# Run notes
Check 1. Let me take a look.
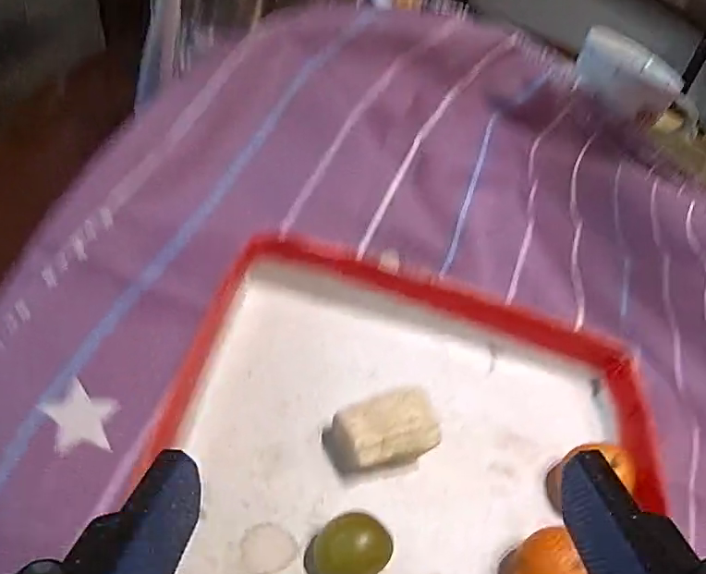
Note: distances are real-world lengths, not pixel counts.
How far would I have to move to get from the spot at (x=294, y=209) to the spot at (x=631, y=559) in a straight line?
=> Best guess: 25.5 cm.
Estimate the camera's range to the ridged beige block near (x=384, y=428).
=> The camera is 21.1 cm from the ridged beige block near (x=384, y=428).
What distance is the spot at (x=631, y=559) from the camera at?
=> The depth is 7.5 cm.
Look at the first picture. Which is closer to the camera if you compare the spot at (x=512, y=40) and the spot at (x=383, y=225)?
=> Going with the spot at (x=383, y=225).
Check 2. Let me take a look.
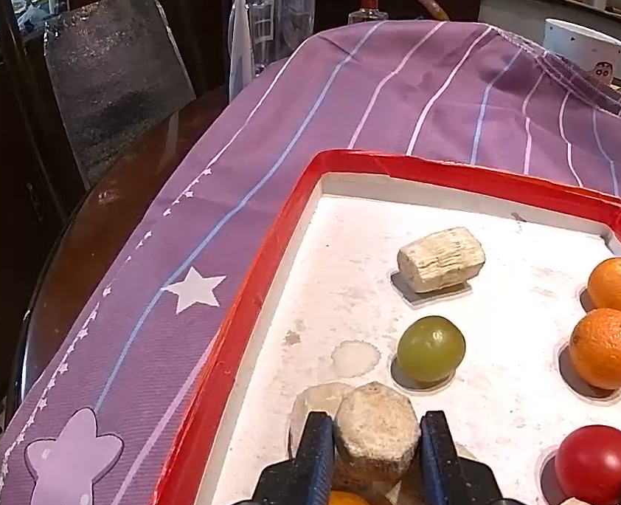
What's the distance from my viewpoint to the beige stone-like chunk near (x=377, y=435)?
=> Maybe 10.5 cm.
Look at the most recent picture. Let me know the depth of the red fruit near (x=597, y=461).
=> The red fruit near (x=597, y=461) sits about 11.4 cm away.
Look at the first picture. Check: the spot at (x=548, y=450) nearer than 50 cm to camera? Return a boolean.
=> True
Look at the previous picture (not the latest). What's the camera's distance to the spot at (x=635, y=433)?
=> I'd estimate 24.7 cm.
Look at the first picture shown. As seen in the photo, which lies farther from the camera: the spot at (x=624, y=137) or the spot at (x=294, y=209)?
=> Probably the spot at (x=624, y=137).
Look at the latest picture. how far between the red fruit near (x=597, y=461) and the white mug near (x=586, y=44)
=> Around 46.5 cm, point to point.
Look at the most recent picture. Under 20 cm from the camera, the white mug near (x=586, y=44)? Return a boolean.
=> False
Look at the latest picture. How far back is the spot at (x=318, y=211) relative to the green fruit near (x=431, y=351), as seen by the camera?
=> Roughly 10.8 cm farther from the camera.
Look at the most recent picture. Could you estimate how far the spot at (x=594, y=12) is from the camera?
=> Around 118.5 cm.
